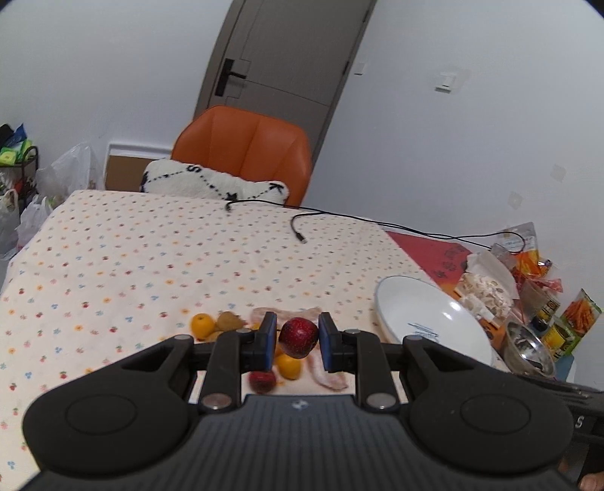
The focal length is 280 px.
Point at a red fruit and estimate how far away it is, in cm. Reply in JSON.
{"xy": [298, 336], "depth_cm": 13.7}
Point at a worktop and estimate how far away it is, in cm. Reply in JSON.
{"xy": [113, 264], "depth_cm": 28.6}
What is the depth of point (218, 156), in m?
0.897
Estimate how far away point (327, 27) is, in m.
1.356
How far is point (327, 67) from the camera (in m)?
1.528
